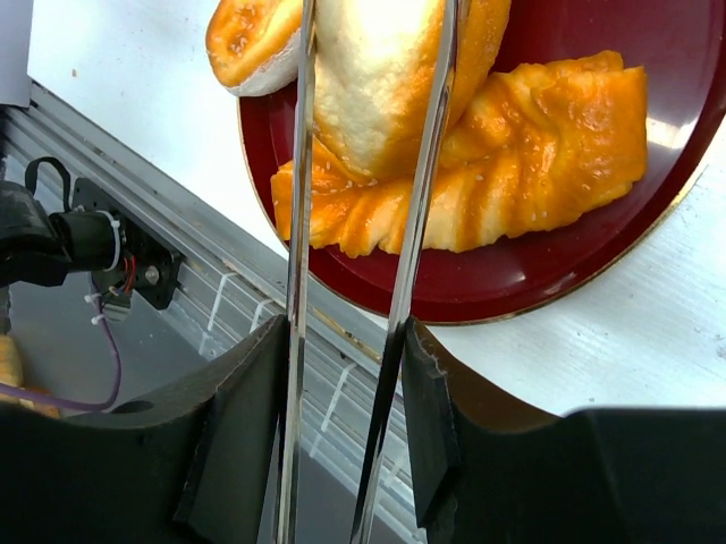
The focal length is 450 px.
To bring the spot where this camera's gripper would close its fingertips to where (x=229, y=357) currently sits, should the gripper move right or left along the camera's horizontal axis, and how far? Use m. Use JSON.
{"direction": "left", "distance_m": 0.026}

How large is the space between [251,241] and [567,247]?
0.857ft

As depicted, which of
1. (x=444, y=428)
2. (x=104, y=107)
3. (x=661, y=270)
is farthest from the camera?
(x=104, y=107)

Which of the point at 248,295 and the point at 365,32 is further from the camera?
the point at 248,295

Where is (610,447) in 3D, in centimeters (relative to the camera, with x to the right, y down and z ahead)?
(1.8, 1.2, 3.3)

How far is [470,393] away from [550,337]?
0.198 meters

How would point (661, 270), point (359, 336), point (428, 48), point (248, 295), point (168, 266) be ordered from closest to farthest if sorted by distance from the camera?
1. point (428, 48)
2. point (661, 270)
3. point (359, 336)
4. point (248, 295)
5. point (168, 266)

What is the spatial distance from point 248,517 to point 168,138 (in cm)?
40.7

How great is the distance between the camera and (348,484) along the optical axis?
361mm

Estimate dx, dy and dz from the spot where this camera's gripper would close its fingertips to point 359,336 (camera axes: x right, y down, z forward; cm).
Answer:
(0.3, 2.8, 19.5)

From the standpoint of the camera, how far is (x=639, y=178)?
0.665 feet

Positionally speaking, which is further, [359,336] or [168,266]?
[168,266]

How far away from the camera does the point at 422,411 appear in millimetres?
103

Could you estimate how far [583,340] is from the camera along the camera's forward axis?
252 mm

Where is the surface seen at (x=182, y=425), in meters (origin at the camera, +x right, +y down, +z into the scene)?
(-0.027, 0.022, 0.066)

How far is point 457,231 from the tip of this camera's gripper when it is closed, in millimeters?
117

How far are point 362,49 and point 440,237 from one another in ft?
0.360

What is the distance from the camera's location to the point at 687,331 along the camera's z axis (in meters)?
0.225

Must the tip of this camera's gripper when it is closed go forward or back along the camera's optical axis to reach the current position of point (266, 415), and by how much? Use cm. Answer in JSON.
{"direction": "back", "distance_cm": 3.0}

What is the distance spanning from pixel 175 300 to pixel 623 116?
41.8 cm

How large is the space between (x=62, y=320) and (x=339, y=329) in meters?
0.453

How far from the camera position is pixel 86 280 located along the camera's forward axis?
0.544m

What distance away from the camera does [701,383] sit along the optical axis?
0.224m

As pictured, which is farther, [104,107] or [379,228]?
[104,107]

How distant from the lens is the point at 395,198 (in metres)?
0.260

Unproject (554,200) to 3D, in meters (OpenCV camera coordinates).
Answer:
(0.092, -0.038, 0.214)

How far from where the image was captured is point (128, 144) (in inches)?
18.24
